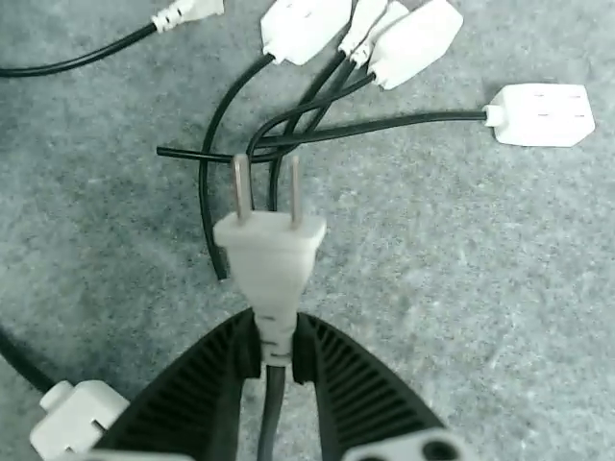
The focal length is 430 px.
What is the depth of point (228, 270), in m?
0.20
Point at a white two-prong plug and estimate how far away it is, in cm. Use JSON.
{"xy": [268, 252], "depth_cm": 9.4}
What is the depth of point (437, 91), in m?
0.24
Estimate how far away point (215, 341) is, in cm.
10.3
